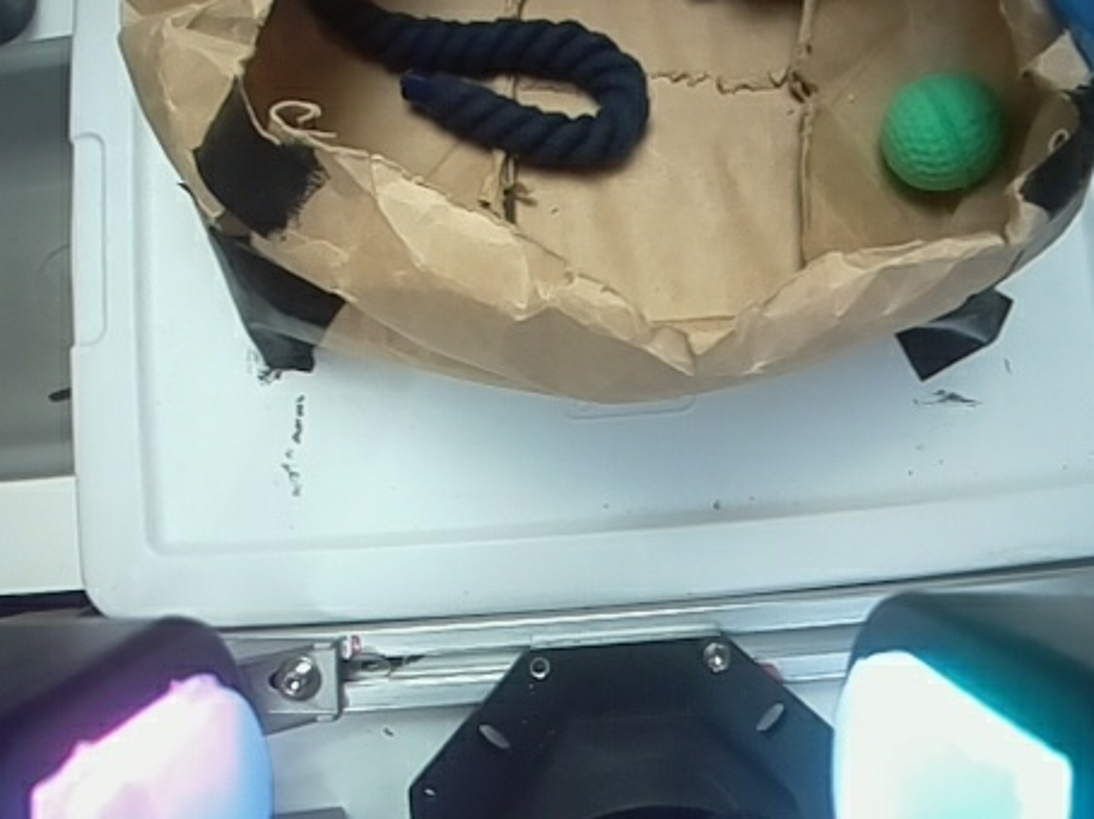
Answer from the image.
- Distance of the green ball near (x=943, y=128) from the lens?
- 254 mm
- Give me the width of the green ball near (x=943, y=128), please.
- 38 mm
